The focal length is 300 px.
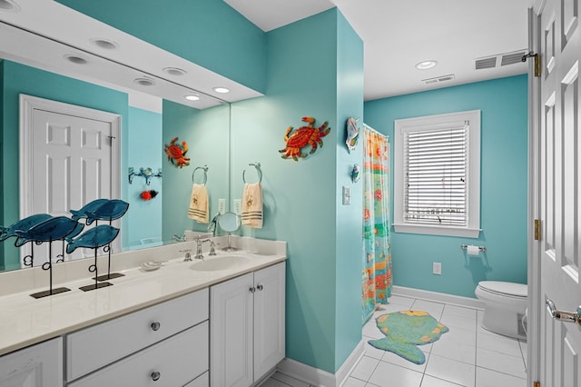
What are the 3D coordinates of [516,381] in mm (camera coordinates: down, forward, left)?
(1263, 2037, -1526)

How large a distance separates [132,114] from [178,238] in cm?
87

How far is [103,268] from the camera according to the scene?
64.4 inches

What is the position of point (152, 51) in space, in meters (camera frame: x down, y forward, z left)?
(-0.75, 1.60, 0.73)

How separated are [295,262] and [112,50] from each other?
167 cm

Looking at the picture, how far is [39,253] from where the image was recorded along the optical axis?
1423 millimetres

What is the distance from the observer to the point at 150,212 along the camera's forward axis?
1939 mm

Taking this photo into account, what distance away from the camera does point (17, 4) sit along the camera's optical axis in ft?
3.91

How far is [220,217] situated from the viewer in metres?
2.38

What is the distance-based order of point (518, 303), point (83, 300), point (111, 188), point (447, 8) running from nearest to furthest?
point (83, 300) < point (111, 188) < point (447, 8) < point (518, 303)

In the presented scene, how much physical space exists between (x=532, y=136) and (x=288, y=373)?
6.80 feet

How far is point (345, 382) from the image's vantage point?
205cm

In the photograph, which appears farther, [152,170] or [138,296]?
[152,170]

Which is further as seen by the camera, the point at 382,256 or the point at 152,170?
the point at 382,256

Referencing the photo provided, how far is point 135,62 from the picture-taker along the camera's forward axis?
1708 mm

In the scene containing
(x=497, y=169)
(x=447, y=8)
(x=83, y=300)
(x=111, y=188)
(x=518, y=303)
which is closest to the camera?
(x=83, y=300)

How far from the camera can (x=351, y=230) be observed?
227 centimetres

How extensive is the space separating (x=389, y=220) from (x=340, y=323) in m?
1.97

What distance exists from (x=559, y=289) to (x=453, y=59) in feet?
7.69

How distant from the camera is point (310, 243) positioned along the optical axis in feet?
6.81

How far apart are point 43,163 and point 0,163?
147 mm

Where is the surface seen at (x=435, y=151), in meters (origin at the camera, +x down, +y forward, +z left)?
(-0.49, 3.53, -1.69)

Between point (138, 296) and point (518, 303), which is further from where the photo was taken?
point (518, 303)
